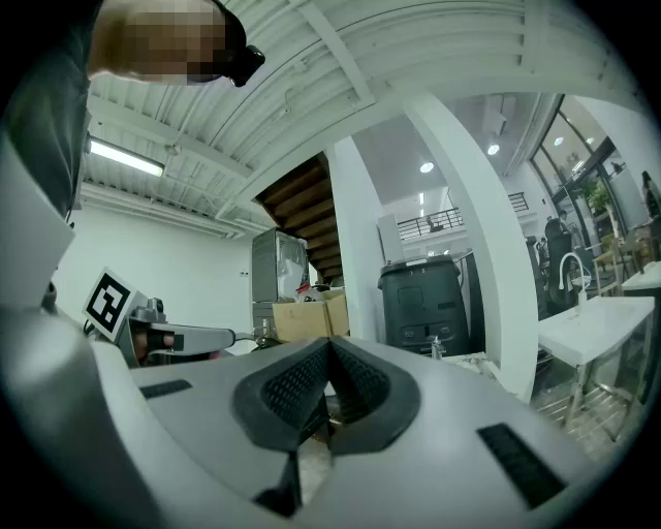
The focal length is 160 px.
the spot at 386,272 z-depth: 1048 mm
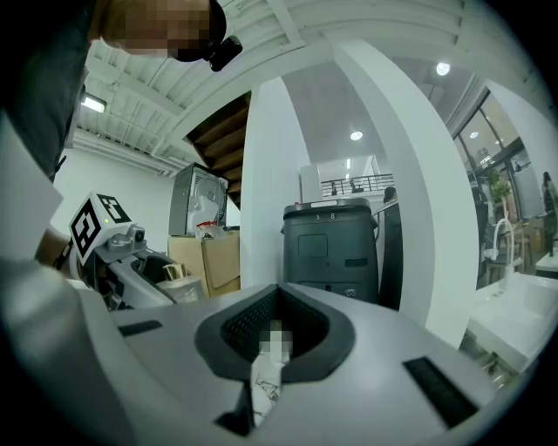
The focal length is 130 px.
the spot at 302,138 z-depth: 2707 mm
